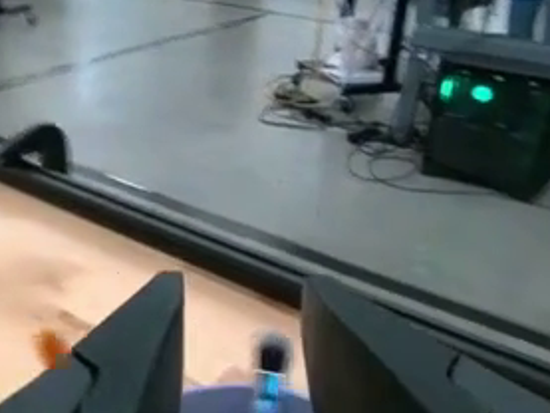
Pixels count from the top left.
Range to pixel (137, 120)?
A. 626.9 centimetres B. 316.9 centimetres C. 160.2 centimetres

B.

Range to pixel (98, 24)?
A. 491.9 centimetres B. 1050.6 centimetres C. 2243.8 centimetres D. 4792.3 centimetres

A.

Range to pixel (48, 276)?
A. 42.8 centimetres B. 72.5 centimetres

A.

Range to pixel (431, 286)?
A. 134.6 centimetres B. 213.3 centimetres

B.

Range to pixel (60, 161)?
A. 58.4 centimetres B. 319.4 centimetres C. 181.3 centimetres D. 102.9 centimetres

A.

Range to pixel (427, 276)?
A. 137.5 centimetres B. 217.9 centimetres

B.

